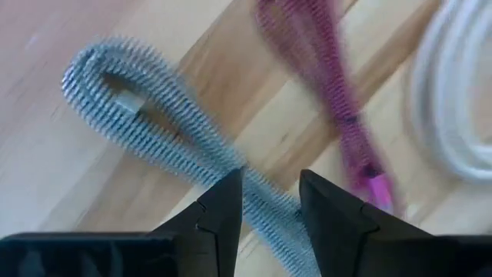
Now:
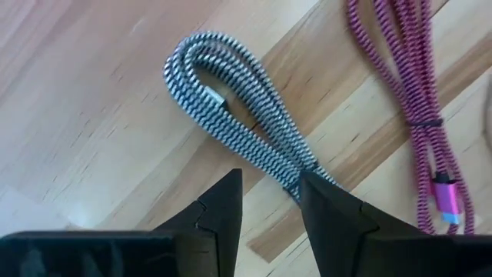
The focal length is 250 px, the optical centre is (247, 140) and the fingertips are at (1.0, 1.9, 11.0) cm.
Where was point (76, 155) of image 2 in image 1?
out of view
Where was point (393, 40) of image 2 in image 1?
[306, 45]
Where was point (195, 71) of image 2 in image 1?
[102, 83]
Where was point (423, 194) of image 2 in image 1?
[355, 189]
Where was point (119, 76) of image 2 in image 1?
[19, 94]
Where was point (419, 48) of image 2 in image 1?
[329, 54]
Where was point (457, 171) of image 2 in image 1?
[382, 163]
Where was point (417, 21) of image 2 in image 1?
[323, 28]
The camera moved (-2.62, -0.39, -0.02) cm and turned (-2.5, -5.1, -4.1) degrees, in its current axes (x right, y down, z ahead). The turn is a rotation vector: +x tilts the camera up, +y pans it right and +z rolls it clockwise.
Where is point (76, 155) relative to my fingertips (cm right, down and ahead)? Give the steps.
Match in image 1: out of view, so can't triangulate
Estimated depth ≈ 11.7 cm
Right of the camera = (x - centre x) * depth / focal length = (76 - 247) * 11.7 / 250 = -8.0 cm
Down from the camera = (y - centre y) * depth / focal length = (155 - 140) * 11.7 / 250 = 0.7 cm
Offset = (right, down, depth) - fingertips = (-8.0, 0.7, 11.7) - (1.0, 1.9, 11.0) = (-9.0, -1.2, 0.7) cm
Would closing now pinch that exact spot? no
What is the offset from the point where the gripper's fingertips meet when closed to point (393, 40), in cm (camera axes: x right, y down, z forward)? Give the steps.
Match in image 1: (306, 45)
Lens distortion: small
Corrected for the turn = (306, 45) rotated by (2.5, 5.1, 4.1) degrees = (339, 35)
Disparity in x = 339 - 393 = -54 px
Pixels from centre = 339 - 247 = 92 px
Depth = (focal length * move right - pixels from centre * move ahead) / disparity = (250 * (-2.62) - 92 * (-0.02)) / (-54) = (-655 - (-1.84)) / (-54) = -653.16 / (-54) = 12.1 cm
Right of the camera = (x - centre x) * depth / focal length = (393 - 247) * 12.1 / 250 = 7.1 cm
Down from the camera = (y - centre y) * depth / focal length = (40 - 140) * 12.1 / 250 = -4.8 cm
Offset = (right, down, depth) - fingertips = (7.1, -4.8, 12.1) - (1.0, 1.9, 11.0) = (6.1, -6.7, 1.1) cm
Would closing now pinch that exact spot? no
